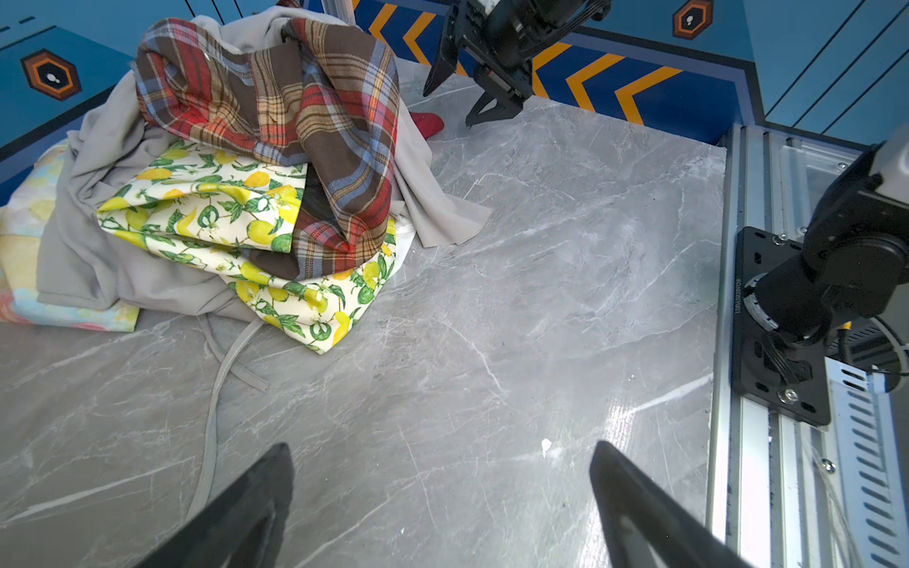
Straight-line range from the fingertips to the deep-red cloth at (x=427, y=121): 435 mm.
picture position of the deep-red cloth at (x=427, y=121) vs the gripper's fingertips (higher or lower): Higher.
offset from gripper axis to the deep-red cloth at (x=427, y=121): 17 mm left, 71 mm up.
